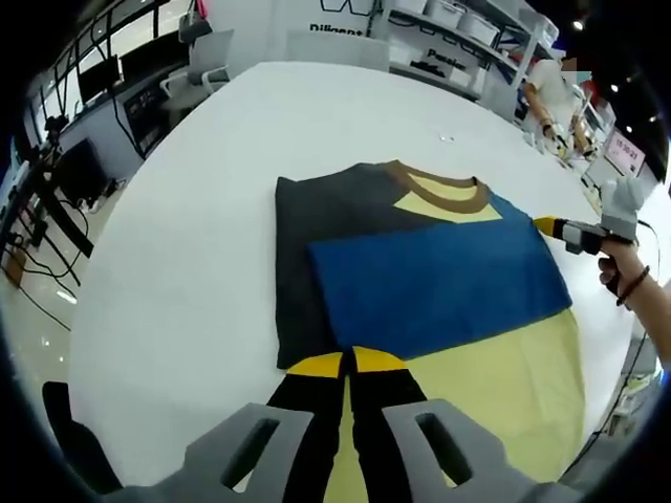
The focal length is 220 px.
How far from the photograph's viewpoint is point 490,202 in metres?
0.23

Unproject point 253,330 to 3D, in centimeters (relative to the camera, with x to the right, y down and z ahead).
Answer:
(-5.4, 4.9, 12.4)

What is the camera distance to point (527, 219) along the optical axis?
0.24 metres

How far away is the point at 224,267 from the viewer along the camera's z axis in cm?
14.3

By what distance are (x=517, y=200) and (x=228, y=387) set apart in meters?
0.43

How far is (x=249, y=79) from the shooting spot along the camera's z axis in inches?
16.30

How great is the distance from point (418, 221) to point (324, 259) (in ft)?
0.32

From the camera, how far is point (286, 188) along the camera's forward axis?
0.589 ft

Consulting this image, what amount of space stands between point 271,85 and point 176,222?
0.41m

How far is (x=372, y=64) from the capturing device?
2.259ft

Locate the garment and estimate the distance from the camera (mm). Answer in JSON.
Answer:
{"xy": [419, 262], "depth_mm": 158}

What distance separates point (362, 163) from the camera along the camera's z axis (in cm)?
22.0

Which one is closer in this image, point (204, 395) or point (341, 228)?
point (204, 395)

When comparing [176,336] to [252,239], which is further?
[252,239]

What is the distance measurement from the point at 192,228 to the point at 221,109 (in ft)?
0.91

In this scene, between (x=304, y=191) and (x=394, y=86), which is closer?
(x=304, y=191)

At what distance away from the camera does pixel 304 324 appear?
0.407 feet

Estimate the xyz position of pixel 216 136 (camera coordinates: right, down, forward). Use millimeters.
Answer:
(-165, -153, 234)
